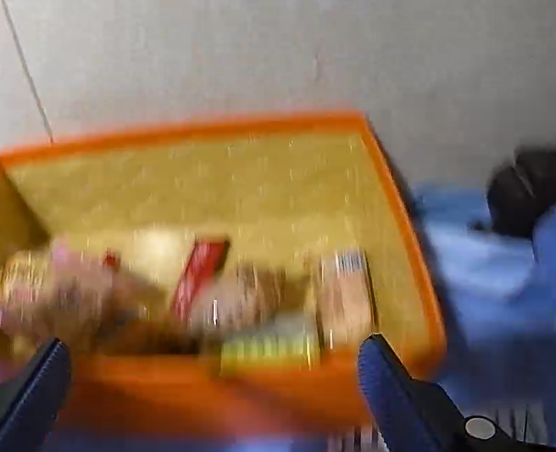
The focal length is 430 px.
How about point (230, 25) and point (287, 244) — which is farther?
point (287, 244)

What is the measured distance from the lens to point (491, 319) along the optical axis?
0.991 feet

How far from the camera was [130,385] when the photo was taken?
19.0 centimetres

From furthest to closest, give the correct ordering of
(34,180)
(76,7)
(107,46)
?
(34,180) > (107,46) > (76,7)

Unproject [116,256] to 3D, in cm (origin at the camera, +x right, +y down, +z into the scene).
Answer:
(-15.2, 2.9, 38.6)

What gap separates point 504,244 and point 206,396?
0.271 metres

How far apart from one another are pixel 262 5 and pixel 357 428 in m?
0.299

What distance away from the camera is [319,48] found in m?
0.309

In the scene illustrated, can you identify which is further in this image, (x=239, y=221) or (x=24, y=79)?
(x=239, y=221)

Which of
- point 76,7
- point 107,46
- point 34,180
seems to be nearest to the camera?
point 76,7

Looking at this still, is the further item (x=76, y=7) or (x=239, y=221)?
(x=239, y=221)

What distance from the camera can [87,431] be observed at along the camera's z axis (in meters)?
0.256

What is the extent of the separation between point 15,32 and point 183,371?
288 millimetres

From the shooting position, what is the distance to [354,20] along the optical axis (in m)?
0.293

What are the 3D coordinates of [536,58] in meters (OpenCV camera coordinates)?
(0.236, -0.145, 0.310)

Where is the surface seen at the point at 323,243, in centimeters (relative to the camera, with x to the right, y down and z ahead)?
(4.2, 1.6, 39.1)

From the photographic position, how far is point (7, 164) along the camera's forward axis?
340mm

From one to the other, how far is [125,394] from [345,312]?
170mm

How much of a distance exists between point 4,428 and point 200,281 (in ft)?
0.932

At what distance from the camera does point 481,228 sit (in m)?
0.356

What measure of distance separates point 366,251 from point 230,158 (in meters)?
0.139

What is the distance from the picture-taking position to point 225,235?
401mm

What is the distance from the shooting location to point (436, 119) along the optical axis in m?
0.353
